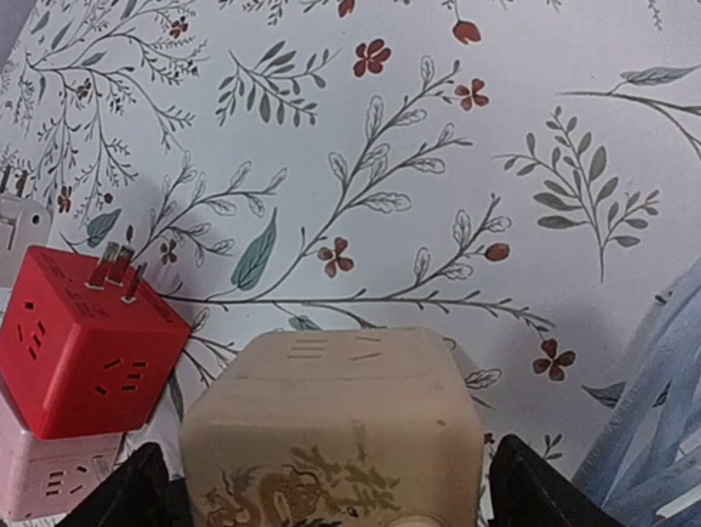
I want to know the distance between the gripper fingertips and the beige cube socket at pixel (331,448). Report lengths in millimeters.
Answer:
25 mm
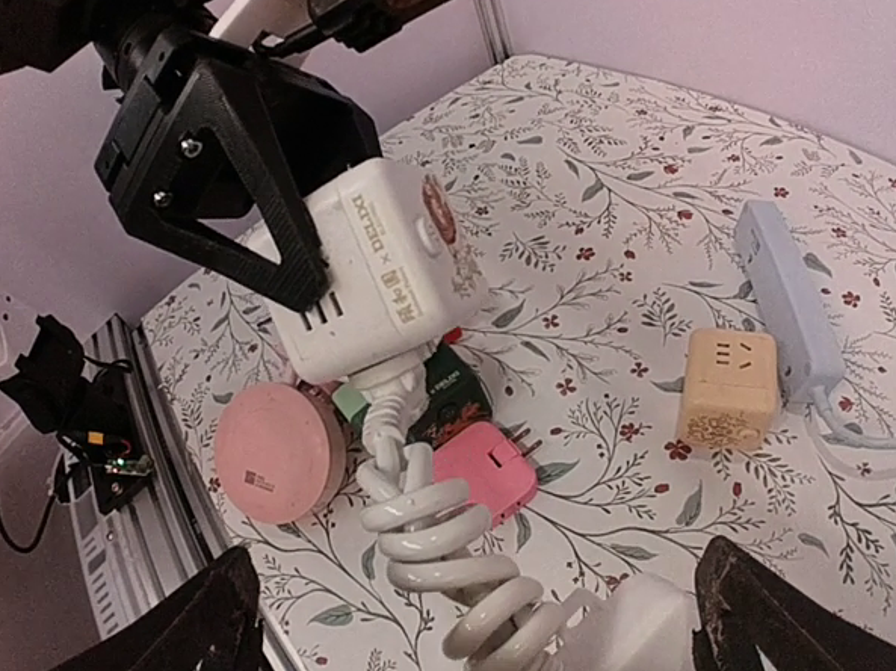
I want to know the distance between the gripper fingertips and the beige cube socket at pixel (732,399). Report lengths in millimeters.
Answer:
225 mm
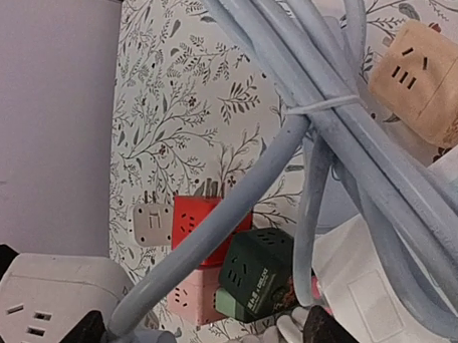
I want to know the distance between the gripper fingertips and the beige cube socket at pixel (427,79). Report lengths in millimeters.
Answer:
170 mm
